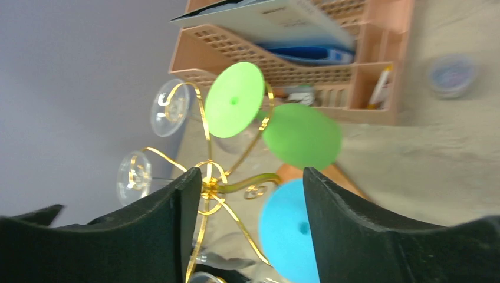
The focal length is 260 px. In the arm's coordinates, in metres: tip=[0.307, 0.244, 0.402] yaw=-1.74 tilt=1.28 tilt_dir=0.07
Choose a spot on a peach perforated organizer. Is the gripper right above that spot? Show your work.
Peach perforated organizer: pixel (210, 48)
Going straight down, the gripper lands at: (391, 207)
Error right in the picture: about -0.236 m
Error up in the picture: about 0.302 m
Picture right, in the arm's axes = (cos(yaw), sin(yaw)) = (cos(-1.74), sin(-1.74)) = (-0.168, -0.986)
Picture up, in the arm's axes = (-sin(yaw), cos(yaw)) = (0.986, -0.168)
Move = error right * picture right + error up * picture up = -0.236 * (-0.168, -0.986) + 0.302 * (0.986, -0.168) = (0.337, 0.182) m
Goal = tip + move = (0.307, 0.244) + (0.337, 0.182) = (0.644, 0.426) m
Distance to move = sqrt(0.337^2 + 0.182^2) = 0.383 m
Lined up (within 0.02 m)? 0.383 >= 0.02, so no
